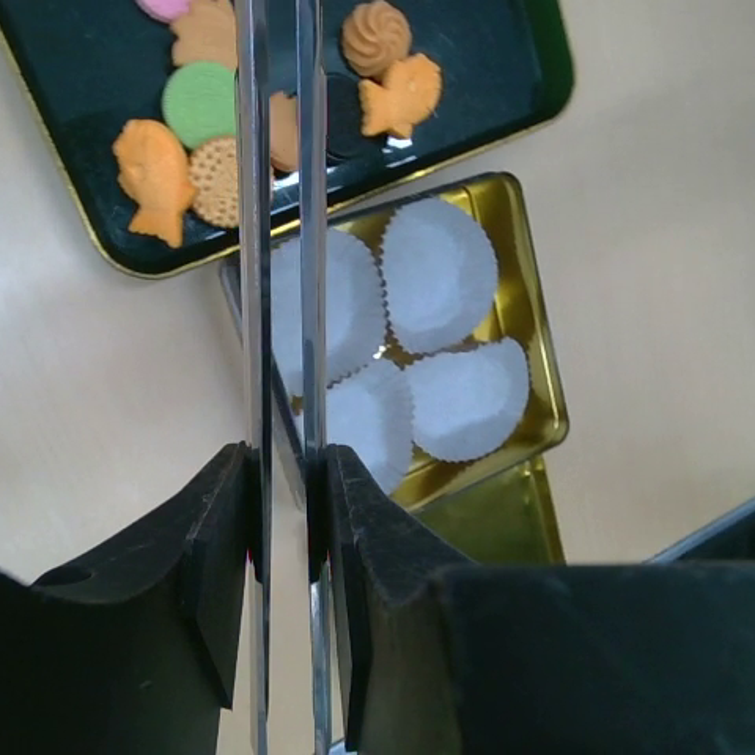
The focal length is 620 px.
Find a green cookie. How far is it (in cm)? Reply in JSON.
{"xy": [198, 98], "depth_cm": 31.2}
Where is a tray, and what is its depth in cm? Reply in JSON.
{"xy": [93, 63], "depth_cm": 30.8}
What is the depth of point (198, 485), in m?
0.11
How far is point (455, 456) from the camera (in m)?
0.39
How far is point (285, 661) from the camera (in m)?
0.40
